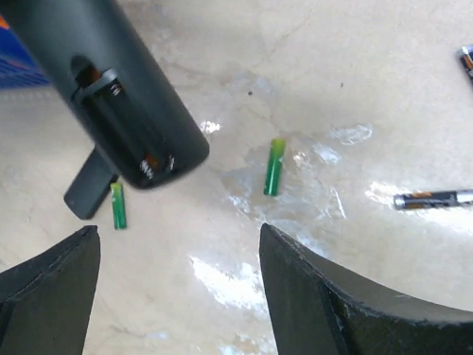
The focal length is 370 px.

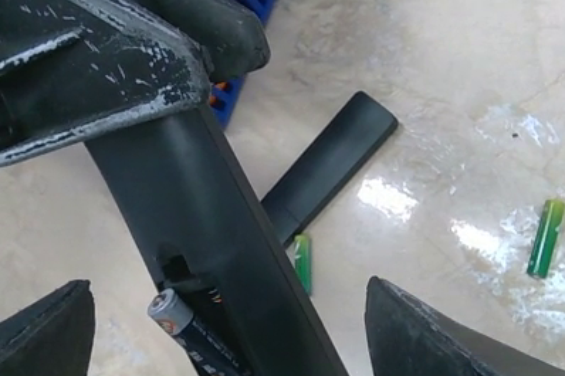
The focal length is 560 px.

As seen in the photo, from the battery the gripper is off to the right.
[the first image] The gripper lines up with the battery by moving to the right.
